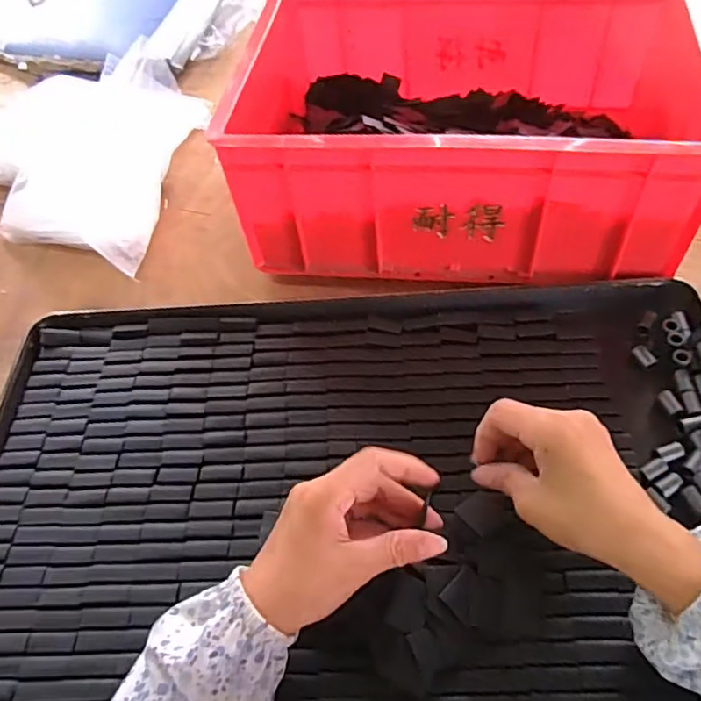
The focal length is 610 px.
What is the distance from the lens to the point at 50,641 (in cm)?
40.0

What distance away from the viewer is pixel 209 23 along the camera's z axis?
2.902ft

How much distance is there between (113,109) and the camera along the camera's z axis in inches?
29.77

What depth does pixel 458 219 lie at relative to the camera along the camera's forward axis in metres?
0.53

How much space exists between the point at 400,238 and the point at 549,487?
284 millimetres

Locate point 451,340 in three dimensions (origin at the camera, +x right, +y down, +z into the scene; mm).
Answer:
(88, -6, 520)

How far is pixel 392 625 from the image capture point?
371mm

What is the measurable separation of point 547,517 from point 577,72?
1.785 feet

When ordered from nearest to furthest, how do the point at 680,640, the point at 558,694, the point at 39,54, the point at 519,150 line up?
the point at 680,640
the point at 558,694
the point at 519,150
the point at 39,54

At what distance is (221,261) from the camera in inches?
24.95

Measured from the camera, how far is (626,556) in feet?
1.01

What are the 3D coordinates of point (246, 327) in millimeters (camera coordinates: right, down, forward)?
(-92, -17, 555)

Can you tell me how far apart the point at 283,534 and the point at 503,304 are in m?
0.30

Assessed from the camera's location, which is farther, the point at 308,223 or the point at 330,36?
the point at 330,36

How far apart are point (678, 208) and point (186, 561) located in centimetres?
46.2

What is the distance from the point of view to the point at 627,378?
1.579 ft

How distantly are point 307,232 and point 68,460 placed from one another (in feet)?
0.91

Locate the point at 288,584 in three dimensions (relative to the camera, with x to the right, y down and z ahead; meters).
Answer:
(-0.033, 0.130, 0.323)

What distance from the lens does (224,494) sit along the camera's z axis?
45.3 centimetres

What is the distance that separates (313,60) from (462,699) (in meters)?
0.66

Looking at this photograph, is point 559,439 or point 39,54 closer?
point 559,439

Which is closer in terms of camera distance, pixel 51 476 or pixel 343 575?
pixel 343 575

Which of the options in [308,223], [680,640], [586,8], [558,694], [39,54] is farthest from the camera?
[39,54]
